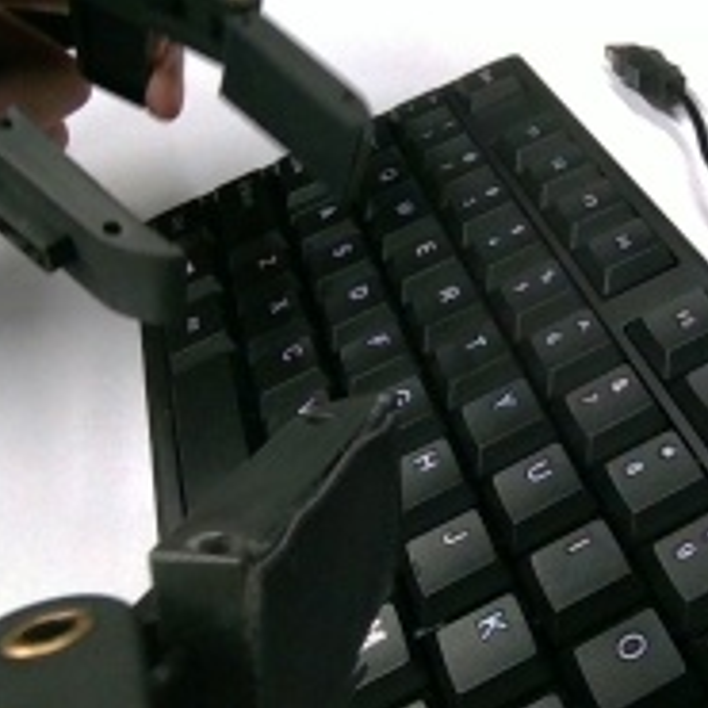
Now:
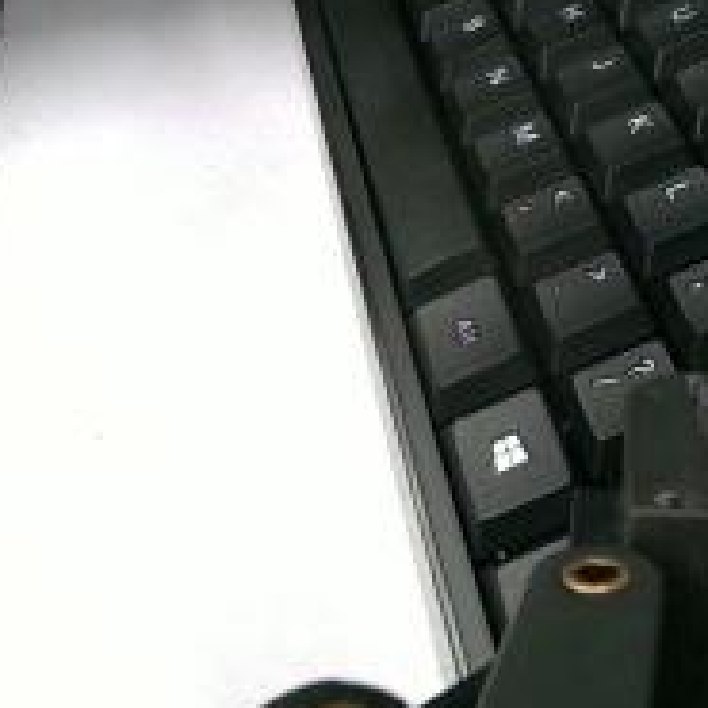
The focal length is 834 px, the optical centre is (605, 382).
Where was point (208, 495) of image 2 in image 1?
out of view
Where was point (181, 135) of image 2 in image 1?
[21, 563]
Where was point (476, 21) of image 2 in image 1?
hidden
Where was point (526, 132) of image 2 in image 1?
[372, 627]
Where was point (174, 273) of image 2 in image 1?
out of view
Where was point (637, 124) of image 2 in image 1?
[490, 625]
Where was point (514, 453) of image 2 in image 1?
out of view
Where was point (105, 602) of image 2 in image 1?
out of view
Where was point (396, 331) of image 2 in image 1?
out of view
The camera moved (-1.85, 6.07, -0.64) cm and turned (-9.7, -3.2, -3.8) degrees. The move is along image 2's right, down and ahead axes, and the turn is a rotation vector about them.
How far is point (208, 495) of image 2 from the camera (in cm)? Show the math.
In image 1: out of view, so can't triangulate
Depth ≈ 14.7 cm
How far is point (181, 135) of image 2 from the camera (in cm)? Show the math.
In image 1: (21, 563)
Lens distortion: too large to triangulate
Depth ≈ 20.4 cm
